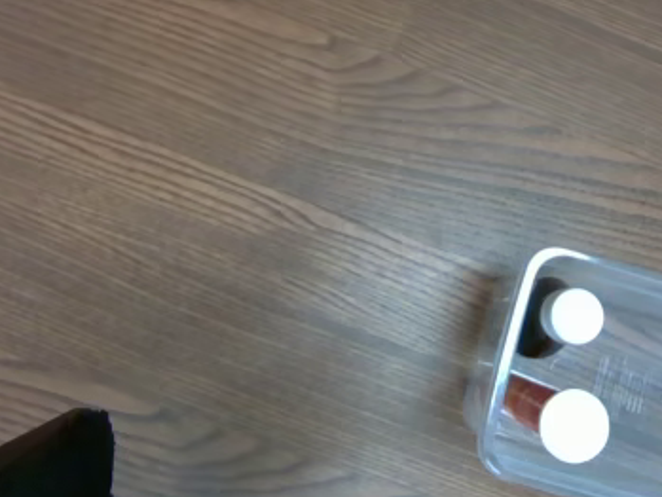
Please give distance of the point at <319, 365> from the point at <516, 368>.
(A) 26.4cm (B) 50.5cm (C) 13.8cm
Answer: (C) 13.8cm
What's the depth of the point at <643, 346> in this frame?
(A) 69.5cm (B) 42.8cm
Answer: (B) 42.8cm
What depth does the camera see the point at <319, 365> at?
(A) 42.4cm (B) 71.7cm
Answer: (A) 42.4cm
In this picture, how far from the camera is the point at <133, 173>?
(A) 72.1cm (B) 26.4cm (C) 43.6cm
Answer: (C) 43.6cm
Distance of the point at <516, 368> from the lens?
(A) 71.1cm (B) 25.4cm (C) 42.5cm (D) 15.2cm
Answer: (C) 42.5cm
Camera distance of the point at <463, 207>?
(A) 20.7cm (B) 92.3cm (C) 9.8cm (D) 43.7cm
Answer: (D) 43.7cm
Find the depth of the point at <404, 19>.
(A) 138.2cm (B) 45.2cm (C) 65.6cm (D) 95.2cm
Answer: (B) 45.2cm
